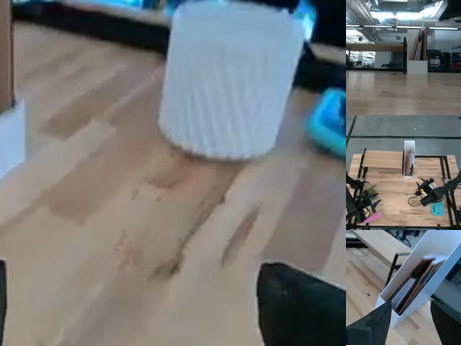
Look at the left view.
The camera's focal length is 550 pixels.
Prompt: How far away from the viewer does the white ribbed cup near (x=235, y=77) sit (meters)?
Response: 0.508

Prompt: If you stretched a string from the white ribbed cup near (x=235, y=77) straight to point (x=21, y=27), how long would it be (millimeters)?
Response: 458

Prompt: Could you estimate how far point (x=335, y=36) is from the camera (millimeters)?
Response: 1092

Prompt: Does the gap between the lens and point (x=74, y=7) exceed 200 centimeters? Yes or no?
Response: No

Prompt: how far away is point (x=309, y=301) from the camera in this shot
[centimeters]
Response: 8.5

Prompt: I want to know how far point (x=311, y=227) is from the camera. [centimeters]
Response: 47.8

